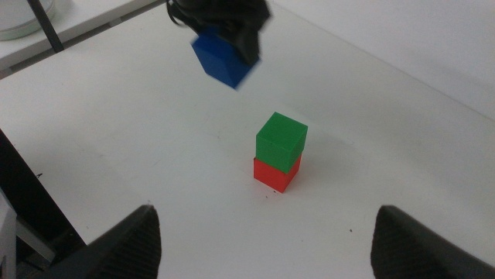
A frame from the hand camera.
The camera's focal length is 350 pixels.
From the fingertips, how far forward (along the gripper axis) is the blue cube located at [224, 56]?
26.5 cm

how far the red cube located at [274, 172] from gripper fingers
36.1 cm

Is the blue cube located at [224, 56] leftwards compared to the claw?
yes

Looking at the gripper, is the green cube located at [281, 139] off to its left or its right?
right

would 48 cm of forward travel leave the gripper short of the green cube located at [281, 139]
no

